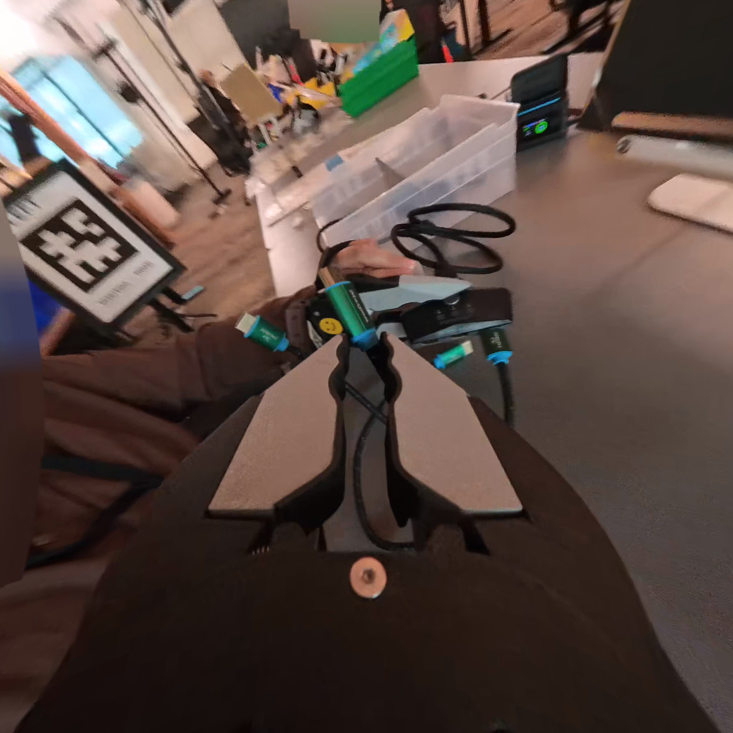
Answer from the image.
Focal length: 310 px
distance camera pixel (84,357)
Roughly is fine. ~0.40 m
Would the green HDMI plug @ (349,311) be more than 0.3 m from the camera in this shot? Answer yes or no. No
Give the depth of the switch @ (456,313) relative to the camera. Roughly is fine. ~0.28 m
